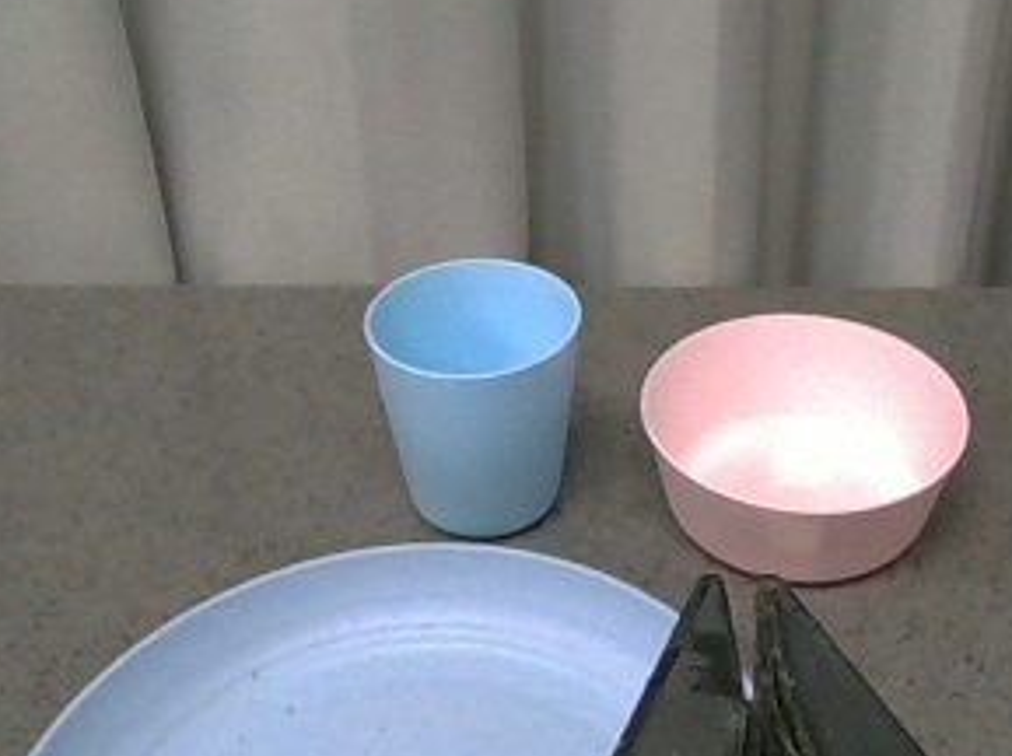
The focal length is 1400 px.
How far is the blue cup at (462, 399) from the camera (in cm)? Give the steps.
True size ≈ 6.6 cm
Edge pixels: (383, 399), (572, 399)
Apparent size = 572 - 383 = 189 px
Depth = focal length · true size / apparent size = 1400 · 6.6 / 189 = 48.9 cm
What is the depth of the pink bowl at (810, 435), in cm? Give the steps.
True size ≈ 11.2 cm
Edge pixels: (656, 449), (961, 449)
Apparent size = 961 - 656 = 305 px
Depth = focal length · true size / apparent size = 1400 · 11.2 / 305 = 51.4 cm
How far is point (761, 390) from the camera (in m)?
0.56
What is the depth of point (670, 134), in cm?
64.0
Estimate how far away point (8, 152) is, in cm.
63.3
